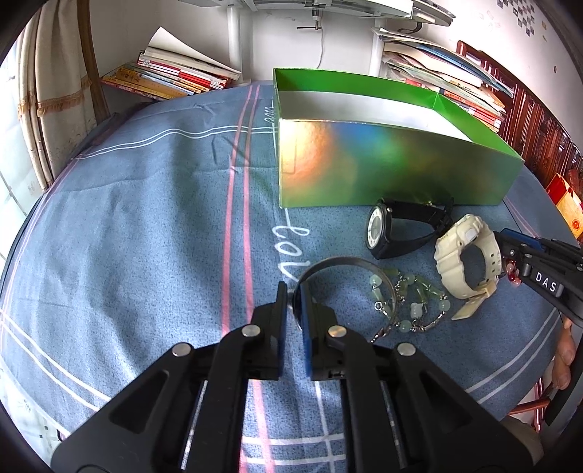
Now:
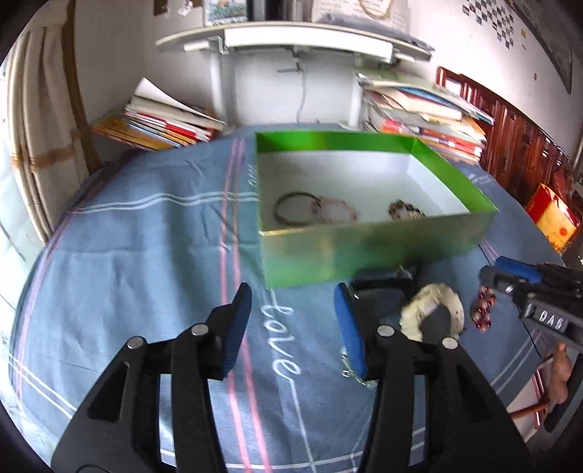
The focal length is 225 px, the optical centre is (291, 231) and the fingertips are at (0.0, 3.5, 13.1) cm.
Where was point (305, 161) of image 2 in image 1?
[325, 101]
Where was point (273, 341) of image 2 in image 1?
[285, 266]
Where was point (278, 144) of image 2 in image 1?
[298, 81]
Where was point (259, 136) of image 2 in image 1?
[278, 72]
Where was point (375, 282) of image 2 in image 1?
[404, 207]
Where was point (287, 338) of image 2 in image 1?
[301, 263]
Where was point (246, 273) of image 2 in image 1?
[256, 194]
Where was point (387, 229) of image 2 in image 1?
[414, 145]
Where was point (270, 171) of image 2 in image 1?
[288, 105]
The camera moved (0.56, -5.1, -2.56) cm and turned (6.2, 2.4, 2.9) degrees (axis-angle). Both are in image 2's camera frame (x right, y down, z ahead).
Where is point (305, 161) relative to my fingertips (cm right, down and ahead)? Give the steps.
In image 1: (325, 101)
Lens distortion: too large to triangulate
Depth ≈ 32.8 cm
Right of the camera ≈ 2.2 cm
Down from the camera ≈ -10.6 cm
Offset = (right, down, depth) − fingertips = (2.2, -10.6, 32.8) − (0.0, 3.5, 13.1) = (2.2, -14.1, 19.7) cm
Is that point where the fingertips would close? no
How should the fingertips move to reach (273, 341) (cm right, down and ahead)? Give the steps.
In image 1: (285, 266)
Lens distortion: too large to triangulate
Depth ≈ 16.5 cm
Right of the camera ≈ -1.4 cm
Down from the camera ≈ 8.9 cm
Offset = (right, down, depth) − fingertips = (-1.4, 8.9, 16.5) − (0.0, 3.5, 13.1) = (-1.4, 5.4, 3.4) cm
Is that point where the fingertips would close? no
